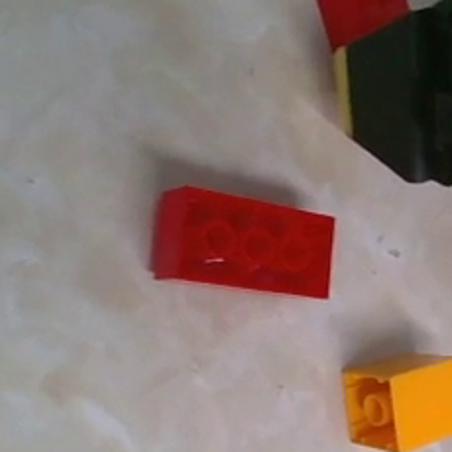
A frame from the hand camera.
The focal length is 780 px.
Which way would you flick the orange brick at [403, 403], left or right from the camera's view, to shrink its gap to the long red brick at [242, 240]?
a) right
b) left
b
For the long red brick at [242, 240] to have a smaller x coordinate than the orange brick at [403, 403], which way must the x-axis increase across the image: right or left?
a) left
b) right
b
